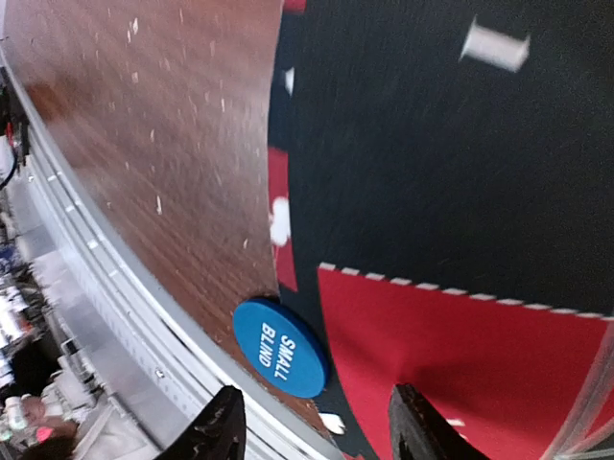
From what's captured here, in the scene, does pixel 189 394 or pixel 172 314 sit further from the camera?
pixel 189 394

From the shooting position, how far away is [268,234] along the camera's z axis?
10.9 cm

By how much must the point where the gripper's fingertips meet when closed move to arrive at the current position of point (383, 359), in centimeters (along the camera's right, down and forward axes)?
(2.2, -1.1, 0.7)

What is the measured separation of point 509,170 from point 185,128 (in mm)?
107

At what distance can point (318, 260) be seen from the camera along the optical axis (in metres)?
0.098

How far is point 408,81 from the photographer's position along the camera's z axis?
6.6cm

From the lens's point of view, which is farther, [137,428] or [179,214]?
[137,428]

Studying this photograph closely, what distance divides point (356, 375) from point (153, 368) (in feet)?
0.666

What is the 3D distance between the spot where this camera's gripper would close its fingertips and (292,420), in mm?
75

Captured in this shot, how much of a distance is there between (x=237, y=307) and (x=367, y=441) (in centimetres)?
8.3

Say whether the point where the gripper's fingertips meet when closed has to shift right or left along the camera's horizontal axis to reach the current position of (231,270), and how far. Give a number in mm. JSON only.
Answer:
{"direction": "left", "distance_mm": 33}

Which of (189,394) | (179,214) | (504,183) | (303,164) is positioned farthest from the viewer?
(189,394)

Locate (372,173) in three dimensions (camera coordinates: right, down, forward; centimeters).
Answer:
(1.5, -1.3, 7.9)

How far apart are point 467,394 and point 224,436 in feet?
0.244

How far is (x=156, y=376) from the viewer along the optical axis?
9.33 inches

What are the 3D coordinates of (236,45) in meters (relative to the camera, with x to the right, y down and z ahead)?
(-0.023, -0.056, 0.088)

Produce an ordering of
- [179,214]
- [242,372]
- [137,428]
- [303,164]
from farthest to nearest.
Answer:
[137,428], [242,372], [179,214], [303,164]

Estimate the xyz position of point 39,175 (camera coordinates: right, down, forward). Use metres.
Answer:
(-0.296, -0.056, 0.266)

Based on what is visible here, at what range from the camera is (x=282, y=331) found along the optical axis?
0.115 meters

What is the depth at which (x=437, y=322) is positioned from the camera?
0.274 ft

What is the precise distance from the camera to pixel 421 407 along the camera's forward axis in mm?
74

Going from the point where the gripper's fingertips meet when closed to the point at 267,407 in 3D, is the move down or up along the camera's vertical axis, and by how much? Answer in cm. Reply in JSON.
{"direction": "down", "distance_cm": 4.4}

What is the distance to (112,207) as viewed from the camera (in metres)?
0.173

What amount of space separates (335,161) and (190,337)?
144 mm

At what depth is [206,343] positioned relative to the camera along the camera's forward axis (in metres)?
0.165

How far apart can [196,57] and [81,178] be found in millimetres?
158
